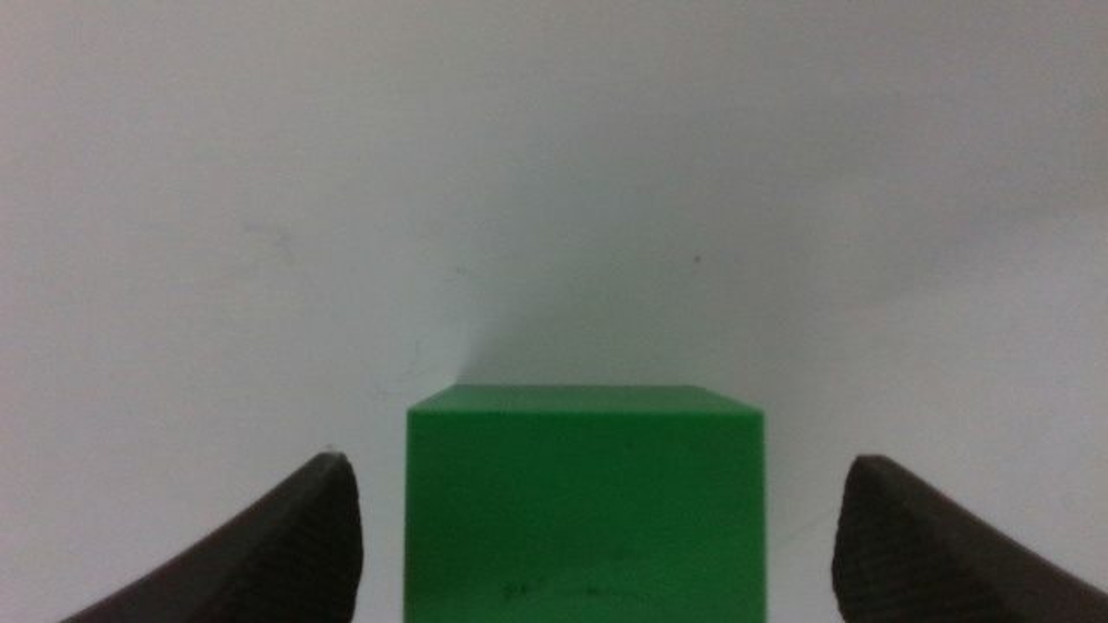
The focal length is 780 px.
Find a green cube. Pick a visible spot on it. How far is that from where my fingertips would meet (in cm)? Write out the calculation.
Where the fingertips would meet: pixel (598, 518), depth ≈ 11.9 cm
Green cube: pixel (586, 487), depth ≈ 11.6 cm
Ahead = object depth - fingertip depth = 11.6 - 11.9 = -0.3 cm
Right of the fingertips ≈ -0.2 cm
Down from the fingertips ≈ -0.5 cm
Distance = sqrt(ahead^2 + right^2 + down^2) = sqrt((-0.3)^2 + (-0.2)^2 + (-0.5)^2) = 0.6 cm
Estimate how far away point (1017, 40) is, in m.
0.162
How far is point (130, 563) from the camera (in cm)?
15.5
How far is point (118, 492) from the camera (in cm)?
15.5
